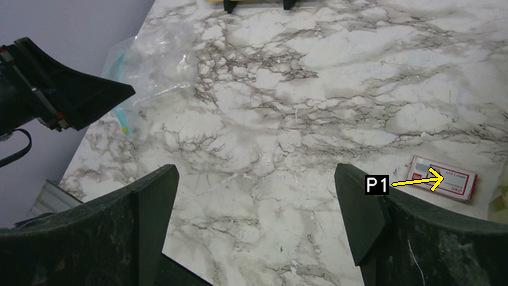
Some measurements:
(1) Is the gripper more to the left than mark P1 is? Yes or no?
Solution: Yes.
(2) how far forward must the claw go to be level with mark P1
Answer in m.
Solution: Around 0.091m.
